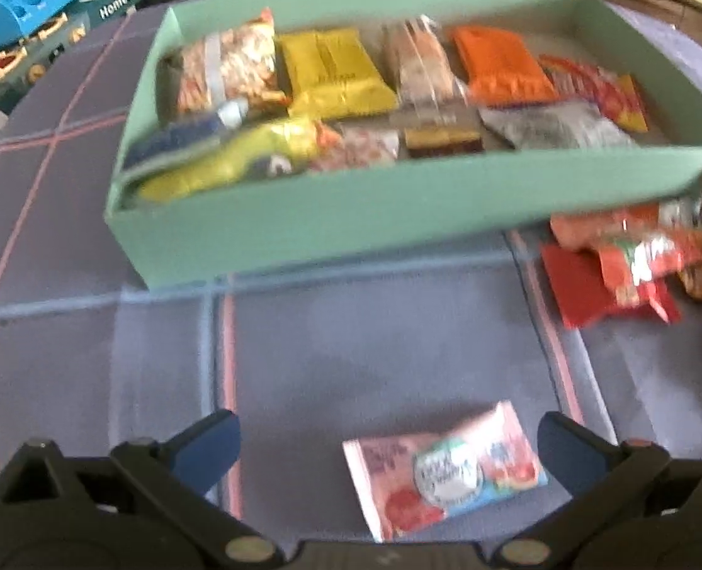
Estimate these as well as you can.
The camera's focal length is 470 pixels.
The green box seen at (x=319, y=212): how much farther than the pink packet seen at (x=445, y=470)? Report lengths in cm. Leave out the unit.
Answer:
4.3
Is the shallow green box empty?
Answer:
No, it holds packets.
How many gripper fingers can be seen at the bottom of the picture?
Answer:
There are two gripper fingers.
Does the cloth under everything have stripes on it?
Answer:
Yes, it does.
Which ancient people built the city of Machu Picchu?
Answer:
The Inca
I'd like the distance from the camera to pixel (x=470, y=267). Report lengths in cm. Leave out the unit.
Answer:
23.3
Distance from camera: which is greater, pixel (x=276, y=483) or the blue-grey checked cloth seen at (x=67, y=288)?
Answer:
blue-grey checked cloth seen at (x=67, y=288)
